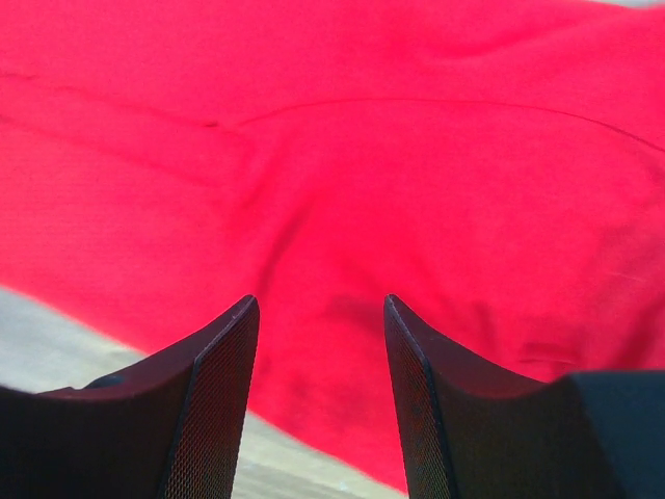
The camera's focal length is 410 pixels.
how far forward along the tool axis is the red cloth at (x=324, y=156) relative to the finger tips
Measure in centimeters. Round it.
To be level with the red cloth, the gripper must still advance 9 centimetres.

